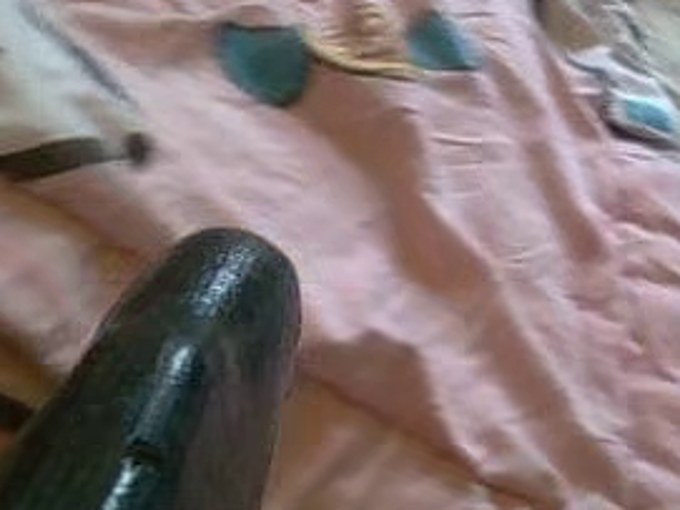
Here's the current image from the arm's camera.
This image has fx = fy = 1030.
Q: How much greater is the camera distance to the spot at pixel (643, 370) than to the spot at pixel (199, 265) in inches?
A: around 11.4 inches
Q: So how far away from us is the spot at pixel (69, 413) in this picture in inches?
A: around 2.8 inches
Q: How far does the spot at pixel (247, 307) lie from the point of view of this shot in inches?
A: around 3.5 inches
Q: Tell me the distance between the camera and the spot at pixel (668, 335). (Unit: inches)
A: around 15.5 inches
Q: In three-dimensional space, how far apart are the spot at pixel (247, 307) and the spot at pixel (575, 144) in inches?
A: around 16.7 inches
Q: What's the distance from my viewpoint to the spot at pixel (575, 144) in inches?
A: around 19.3 inches
